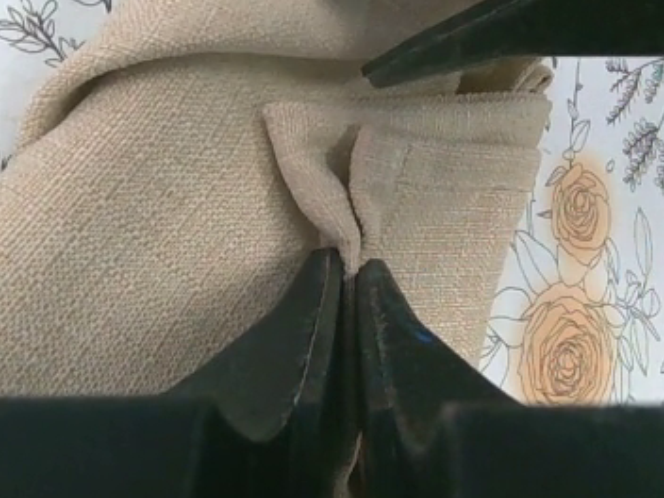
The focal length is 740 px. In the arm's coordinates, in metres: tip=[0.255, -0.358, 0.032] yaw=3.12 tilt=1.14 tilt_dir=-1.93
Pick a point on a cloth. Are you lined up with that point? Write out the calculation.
Cloth: pixel (212, 140)
Going straight down, the gripper lands at: (317, 275)
Gap right in the picture ≈ -0.032 m
Gap up in the picture ≈ 0.023 m
Picture right, in the arm's axes = (cos(yaw), sin(yaw)) = (cos(3.12), sin(3.12)) = (-1.000, 0.022)
Picture up, in the arm's axes = (-sin(yaw), cos(yaw)) = (-0.022, -1.000)
Move = gap right * picture right + gap up * picture up = -0.032 * (-1.000, 0.022) + 0.023 * (-0.022, -1.000) = (0.031, -0.024) m
Target = tip + move = (0.255, -0.358) + (0.031, -0.024) = (0.286, -0.382) m
Length of the move = sqrt(0.031^2 + (-0.024)^2) = 0.039 m
Lined up (within 0.02 m)? 0.039 >= 0.02, so no
